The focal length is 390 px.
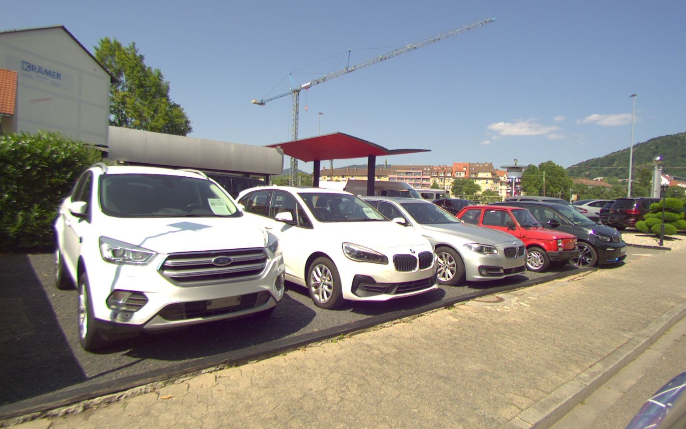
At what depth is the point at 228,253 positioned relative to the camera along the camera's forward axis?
3.47 metres

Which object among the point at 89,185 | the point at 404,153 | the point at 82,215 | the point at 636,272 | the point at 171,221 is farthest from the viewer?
the point at 404,153

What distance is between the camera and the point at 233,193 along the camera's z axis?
4941 mm

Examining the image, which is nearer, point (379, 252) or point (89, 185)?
point (379, 252)

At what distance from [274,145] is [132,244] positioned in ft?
67.6

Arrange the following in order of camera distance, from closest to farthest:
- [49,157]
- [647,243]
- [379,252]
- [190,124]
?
[379,252], [49,157], [647,243], [190,124]

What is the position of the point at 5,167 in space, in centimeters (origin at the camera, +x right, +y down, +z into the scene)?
(-647, -87, 754)

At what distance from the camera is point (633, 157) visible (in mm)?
31297

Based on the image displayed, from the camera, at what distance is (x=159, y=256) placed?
123 inches

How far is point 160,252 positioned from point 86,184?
12.0 feet

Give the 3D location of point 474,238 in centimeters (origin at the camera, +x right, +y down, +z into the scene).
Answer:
(214, 37, 634)

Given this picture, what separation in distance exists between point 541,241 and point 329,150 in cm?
1584

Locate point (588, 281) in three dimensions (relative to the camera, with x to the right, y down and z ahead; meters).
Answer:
(4.70, 1.24, 7.46)

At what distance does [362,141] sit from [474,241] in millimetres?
13643

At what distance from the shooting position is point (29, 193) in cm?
786

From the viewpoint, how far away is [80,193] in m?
5.74

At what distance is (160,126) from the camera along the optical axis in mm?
41193

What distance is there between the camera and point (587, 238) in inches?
382

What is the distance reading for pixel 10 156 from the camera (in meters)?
7.57

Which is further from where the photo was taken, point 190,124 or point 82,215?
point 190,124

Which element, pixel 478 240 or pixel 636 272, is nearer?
pixel 478 240

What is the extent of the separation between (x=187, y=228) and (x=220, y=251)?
416 mm

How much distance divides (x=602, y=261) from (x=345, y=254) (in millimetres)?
8421
